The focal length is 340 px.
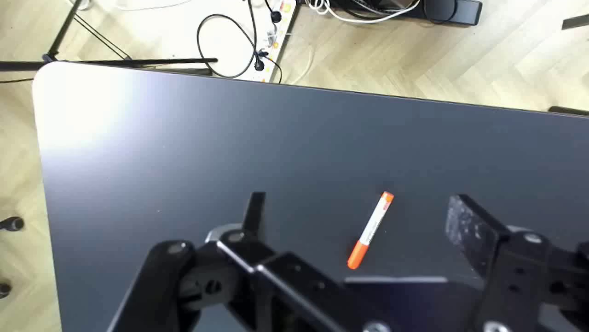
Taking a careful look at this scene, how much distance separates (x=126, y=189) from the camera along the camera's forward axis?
56.5cm

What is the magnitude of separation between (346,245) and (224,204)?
0.701 feet

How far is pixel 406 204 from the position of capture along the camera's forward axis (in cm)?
53.3

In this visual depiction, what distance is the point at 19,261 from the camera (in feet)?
6.603

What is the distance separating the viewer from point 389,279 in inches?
22.65

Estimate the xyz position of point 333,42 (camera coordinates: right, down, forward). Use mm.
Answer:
(160, -535, 1442)

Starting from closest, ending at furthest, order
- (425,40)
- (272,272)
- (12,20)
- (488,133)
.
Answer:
(272,272)
(488,133)
(425,40)
(12,20)

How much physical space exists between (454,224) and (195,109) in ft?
1.447

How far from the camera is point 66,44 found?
5.363ft

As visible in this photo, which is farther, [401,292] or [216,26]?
[216,26]

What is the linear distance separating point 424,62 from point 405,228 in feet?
3.588

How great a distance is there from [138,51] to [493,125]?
5.234ft

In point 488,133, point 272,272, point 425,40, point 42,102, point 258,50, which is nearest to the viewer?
point 272,272

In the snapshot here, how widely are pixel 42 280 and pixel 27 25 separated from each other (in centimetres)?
144.3

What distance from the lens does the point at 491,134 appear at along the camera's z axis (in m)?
0.492

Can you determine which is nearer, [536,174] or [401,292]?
[401,292]

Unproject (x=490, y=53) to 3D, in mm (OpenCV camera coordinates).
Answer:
(795, -469, 1387)

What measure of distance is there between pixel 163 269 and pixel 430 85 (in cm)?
152.8

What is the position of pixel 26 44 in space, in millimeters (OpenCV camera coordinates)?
(-1326, -605, 1664)

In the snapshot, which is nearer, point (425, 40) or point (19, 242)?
point (425, 40)

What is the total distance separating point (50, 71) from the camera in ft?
1.693

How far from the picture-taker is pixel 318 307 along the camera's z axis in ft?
0.250

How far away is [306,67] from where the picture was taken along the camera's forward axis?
148.1 cm
